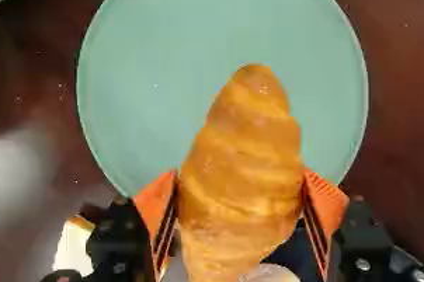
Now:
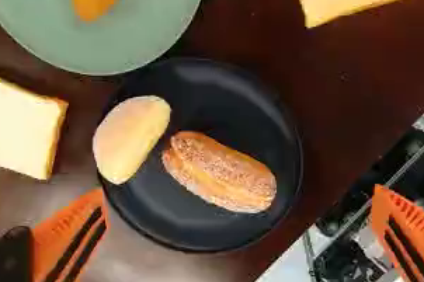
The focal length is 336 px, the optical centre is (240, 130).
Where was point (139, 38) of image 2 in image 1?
hidden
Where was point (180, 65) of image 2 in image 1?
hidden
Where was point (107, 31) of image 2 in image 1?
hidden
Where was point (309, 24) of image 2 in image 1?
out of view
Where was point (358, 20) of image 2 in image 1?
out of view
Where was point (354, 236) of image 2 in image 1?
out of view
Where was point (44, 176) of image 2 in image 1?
out of view
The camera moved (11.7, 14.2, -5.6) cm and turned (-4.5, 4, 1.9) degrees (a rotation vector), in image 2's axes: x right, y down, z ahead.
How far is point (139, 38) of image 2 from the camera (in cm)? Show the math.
In image 1: hidden, so can't triangulate
Estimated depth ≈ 37.7 cm
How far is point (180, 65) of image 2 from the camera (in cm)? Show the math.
In image 1: hidden, so can't triangulate
Estimated depth ≈ 38.1 cm
